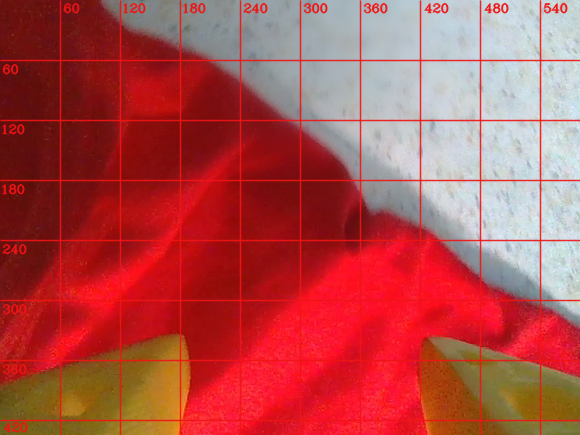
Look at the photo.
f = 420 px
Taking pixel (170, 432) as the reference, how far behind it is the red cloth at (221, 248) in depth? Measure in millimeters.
37 millimetres.
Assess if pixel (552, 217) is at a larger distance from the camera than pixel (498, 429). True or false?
True.
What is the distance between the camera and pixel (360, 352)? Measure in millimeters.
144 millimetres.
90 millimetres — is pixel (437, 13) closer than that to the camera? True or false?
False.
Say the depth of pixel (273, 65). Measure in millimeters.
135 millimetres.
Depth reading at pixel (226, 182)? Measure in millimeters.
118 millimetres.
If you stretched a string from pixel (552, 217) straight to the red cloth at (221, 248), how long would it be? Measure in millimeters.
178 millimetres.
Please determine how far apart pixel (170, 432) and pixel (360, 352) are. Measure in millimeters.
76 millimetres.
